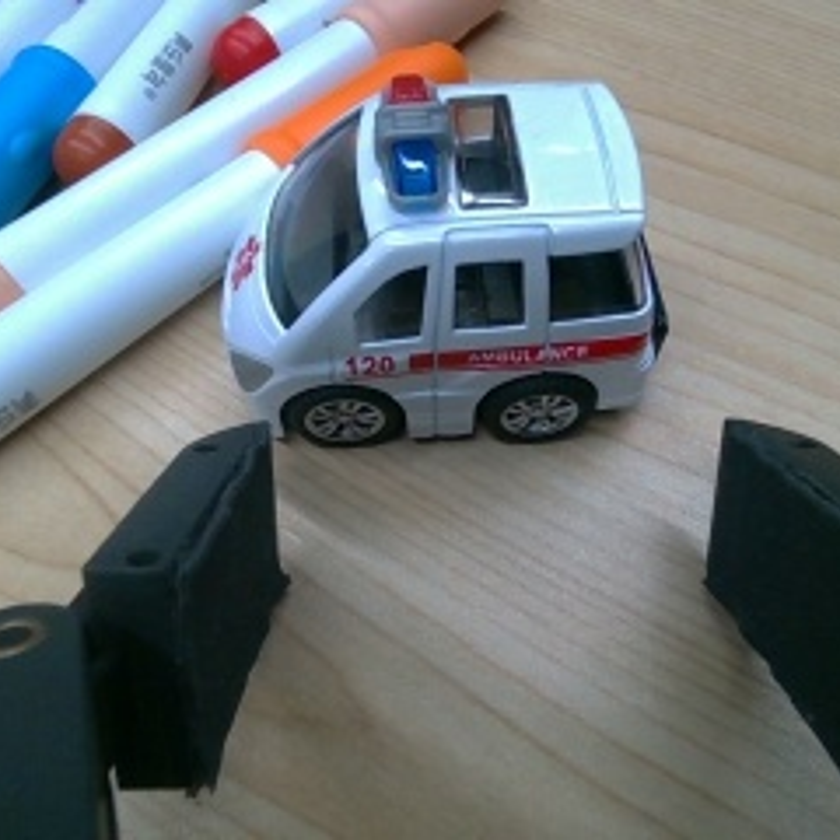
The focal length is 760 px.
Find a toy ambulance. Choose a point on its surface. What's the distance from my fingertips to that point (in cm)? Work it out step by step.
Where the fingertips would meet: at (489, 464), depth ~ 11.2 cm
Toy ambulance: at (442, 302), depth ~ 9.6 cm
Forward = object depth - fingertip depth = 9.6 - 11.2 = -1.6 cm
Right of the fingertips ~ -0.7 cm
Down from the fingertips ~ -2.1 cm
Total distance = sqrt(forward**2 + right**2 + down**2) = sqrt((-1.6)**2 + (-0.7)**2 + (-2.1)**2) = 2.7 cm
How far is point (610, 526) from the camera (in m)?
0.113
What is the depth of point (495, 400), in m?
0.110
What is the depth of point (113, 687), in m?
0.064
